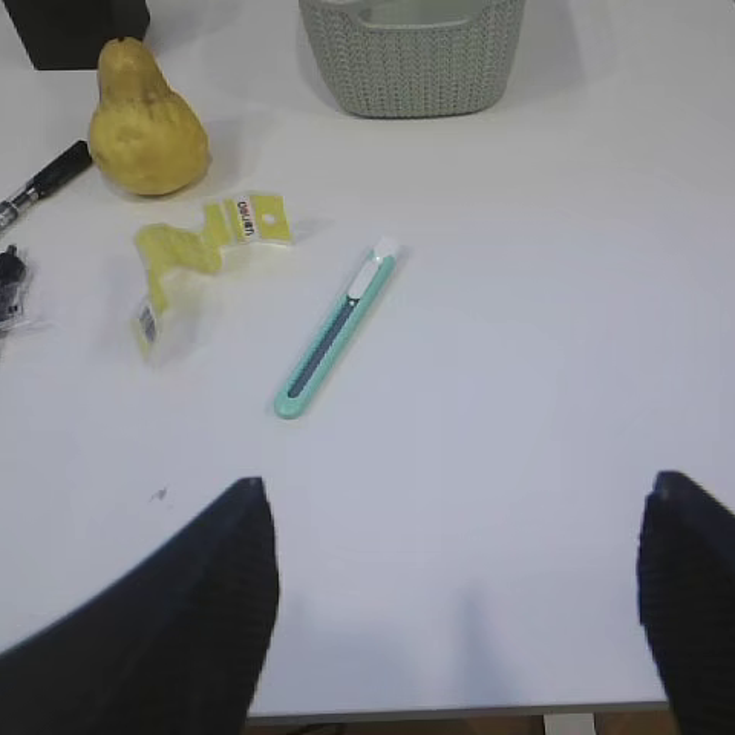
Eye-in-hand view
Query: How far forward is the sage-green basket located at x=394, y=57, measured from the fingertips along where the gripper points, in centimetres? Answer in a sentence.
Result: The approach-axis offset between the TCP and the sage-green basket is 41.1cm.
Query: If I want the jaws centered on the sage-green basket vertically in the wrist view, how far up or down do I go, in centimetres? Answer in a sentence.
Result: Aligning the fingers with the sage-green basket, as seen in the wrist camera, takes a vertical move of 3.8cm up.
Query: Does the sage-green basket appear on the left or right relative to the tool tip? Answer in a sentence.
Result: To grasp the sage-green basket, the jaws have to slide left.
